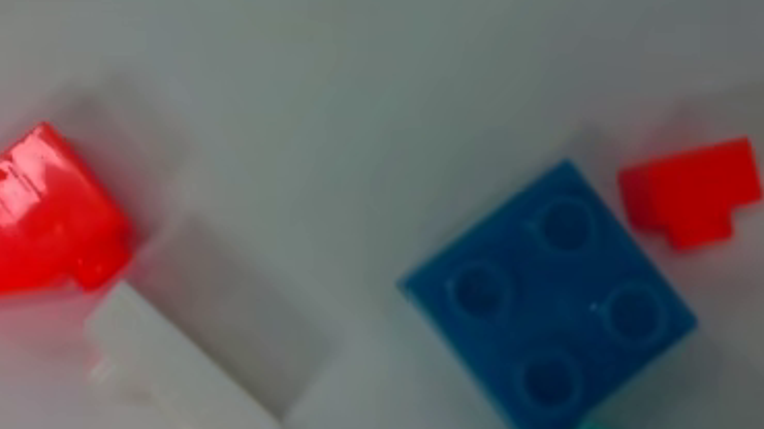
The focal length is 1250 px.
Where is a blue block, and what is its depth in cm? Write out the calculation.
Position in the image: (546, 298)
Edge pixels: (483, 219), (617, 389)
Apparent size = sqrt((617 - 483)**2 + (389 - 219)**2) = 216 px
True size ~ 3.1 cm
Depth = focal length * true size / apparent size = 1250 * 3.1 / 216 = 17.9 cm
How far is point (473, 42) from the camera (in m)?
0.198
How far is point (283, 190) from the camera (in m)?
0.196
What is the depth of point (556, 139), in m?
0.196
